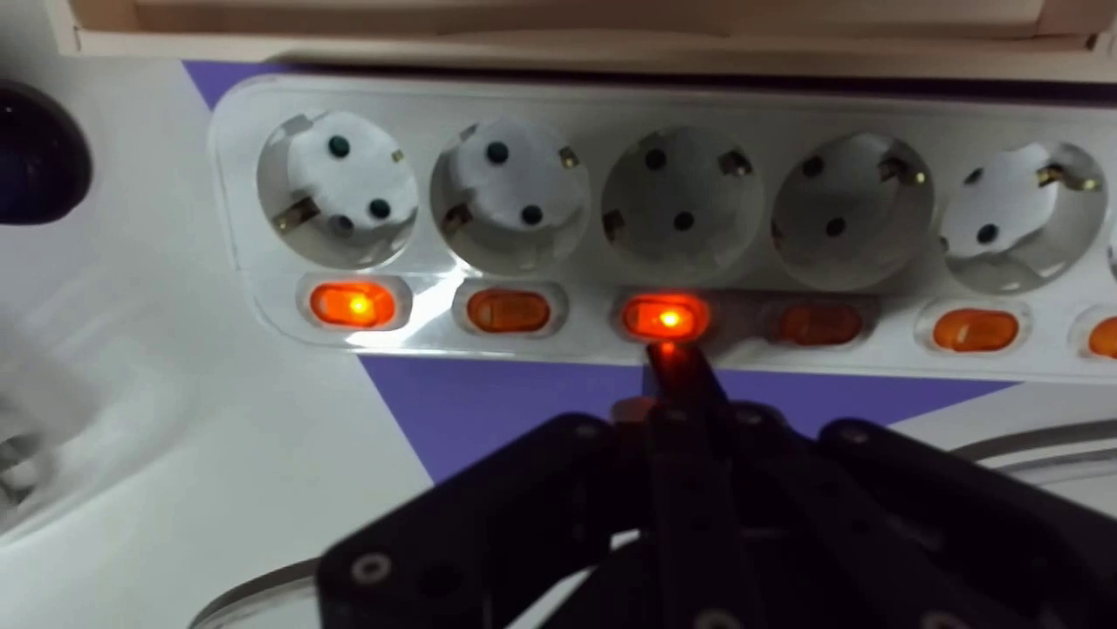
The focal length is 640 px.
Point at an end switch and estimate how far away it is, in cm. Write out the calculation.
Location: (353, 304)
Edges: (308, 304), (397, 304)
Apparent size = 397 - 308 = 89 px
True size ~ 2.4 cm
Distance from the camera = focal length * true size / apparent size = 640 * 2.4 / 89 = 17.3 cm
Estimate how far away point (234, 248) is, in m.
0.16
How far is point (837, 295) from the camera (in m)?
0.17
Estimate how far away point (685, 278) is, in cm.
16.8
